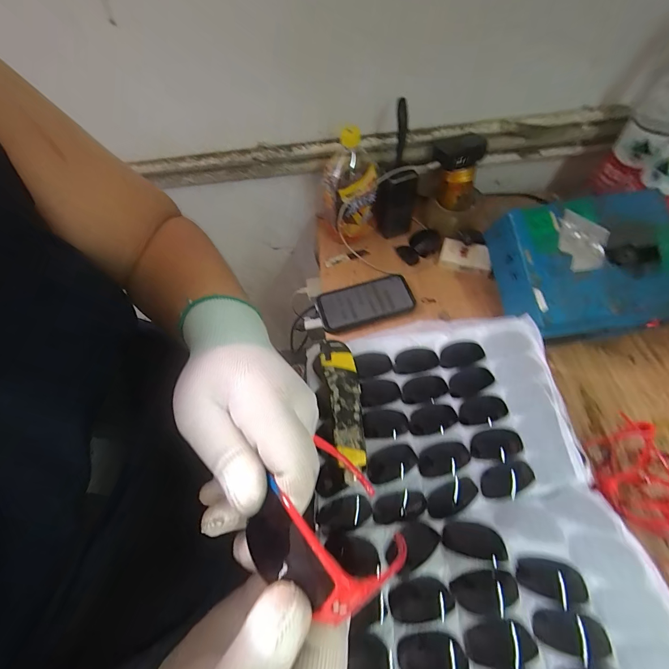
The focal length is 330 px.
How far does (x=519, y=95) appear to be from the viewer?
22.26 inches

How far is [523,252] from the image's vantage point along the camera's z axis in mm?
467

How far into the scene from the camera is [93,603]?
0.22 meters

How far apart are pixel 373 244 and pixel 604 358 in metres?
0.43

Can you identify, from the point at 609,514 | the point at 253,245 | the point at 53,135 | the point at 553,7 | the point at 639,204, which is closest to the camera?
the point at 53,135

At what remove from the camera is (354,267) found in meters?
0.63

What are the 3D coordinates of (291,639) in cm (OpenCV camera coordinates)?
(-1.7, 12.1, 13.1)

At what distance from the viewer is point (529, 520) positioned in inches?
12.41

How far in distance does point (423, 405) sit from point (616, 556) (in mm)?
203

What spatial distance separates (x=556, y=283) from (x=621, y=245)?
0.468ft

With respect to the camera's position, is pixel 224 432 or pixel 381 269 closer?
pixel 224 432

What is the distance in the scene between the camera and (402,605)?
1.018ft

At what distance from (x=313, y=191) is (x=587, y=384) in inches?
22.45

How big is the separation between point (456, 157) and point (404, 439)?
0.48m

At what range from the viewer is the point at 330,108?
551 mm

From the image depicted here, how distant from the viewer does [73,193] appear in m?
0.23

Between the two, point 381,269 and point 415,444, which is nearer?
point 415,444

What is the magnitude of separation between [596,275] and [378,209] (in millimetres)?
350

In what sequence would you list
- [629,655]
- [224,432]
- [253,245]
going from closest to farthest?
[224,432]
[629,655]
[253,245]

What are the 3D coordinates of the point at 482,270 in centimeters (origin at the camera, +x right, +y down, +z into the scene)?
(26.7, -11.5, 59.3)

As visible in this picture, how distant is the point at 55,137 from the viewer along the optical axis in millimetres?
218

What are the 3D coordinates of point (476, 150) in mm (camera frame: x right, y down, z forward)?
(235, -305, 546)

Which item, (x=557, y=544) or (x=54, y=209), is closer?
(x=54, y=209)
